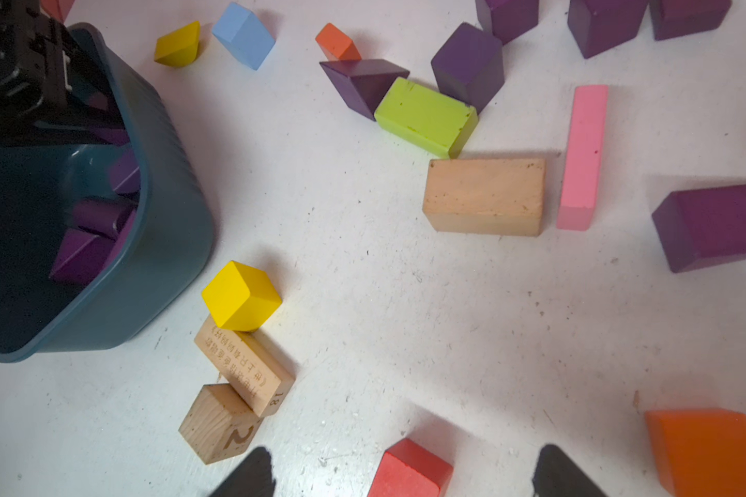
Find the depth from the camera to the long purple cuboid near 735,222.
151 mm or so.
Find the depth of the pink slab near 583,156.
168 mm or so.
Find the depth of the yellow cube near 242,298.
216 mm or so.
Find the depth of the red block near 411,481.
160 mm or so.
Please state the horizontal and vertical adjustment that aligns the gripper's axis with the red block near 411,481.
Move 3 mm to the right and 65 mm down.
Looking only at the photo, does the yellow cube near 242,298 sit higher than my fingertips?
Yes.
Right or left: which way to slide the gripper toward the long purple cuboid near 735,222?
From what I can see, right.
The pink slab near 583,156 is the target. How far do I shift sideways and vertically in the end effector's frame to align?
The alignment correction needed for the pink slab near 583,156 in the gripper frame is 86 mm to the right and 58 mm up.
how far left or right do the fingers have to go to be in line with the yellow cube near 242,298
About 101 mm to the left, I think.
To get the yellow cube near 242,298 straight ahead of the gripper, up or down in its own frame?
Shift down.
